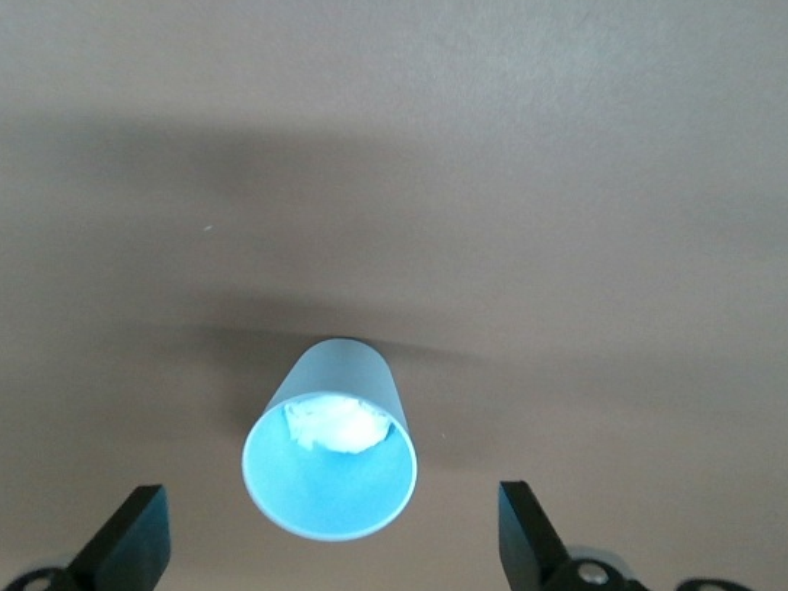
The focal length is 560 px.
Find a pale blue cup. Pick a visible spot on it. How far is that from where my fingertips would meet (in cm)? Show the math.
Where the fingertips would meet: at (335, 490), depth ~ 16.4 cm
Pale blue cup: at (331, 459), depth ~ 30.2 cm
Ahead = object depth - fingertip depth = 30.2 - 16.4 = 13.8 cm
Right of the fingertips ~ -1.1 cm
Down from the fingertips ~ 3.4 cm
Total distance = sqrt(ahead**2 + right**2 + down**2) = sqrt(13.8**2 + (-1.1)**2 + 3.4**2) = 14.3 cm
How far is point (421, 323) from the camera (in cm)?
30.5
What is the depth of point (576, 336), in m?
0.304
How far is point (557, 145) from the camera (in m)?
0.274
